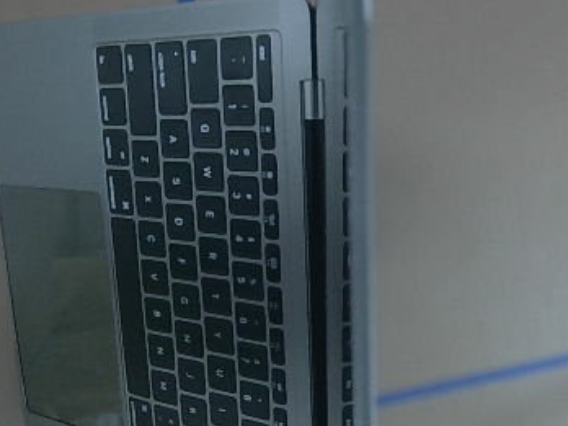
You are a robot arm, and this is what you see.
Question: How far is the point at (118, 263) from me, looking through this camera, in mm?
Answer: 348 millimetres

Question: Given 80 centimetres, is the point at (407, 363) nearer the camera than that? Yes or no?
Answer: yes

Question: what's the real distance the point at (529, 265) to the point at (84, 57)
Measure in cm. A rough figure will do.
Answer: 33 centimetres

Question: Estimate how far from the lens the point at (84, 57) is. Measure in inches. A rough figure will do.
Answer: 13 inches

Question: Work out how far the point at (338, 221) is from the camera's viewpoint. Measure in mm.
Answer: 263 millimetres

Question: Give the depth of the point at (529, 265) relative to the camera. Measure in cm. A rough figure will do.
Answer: 52 centimetres

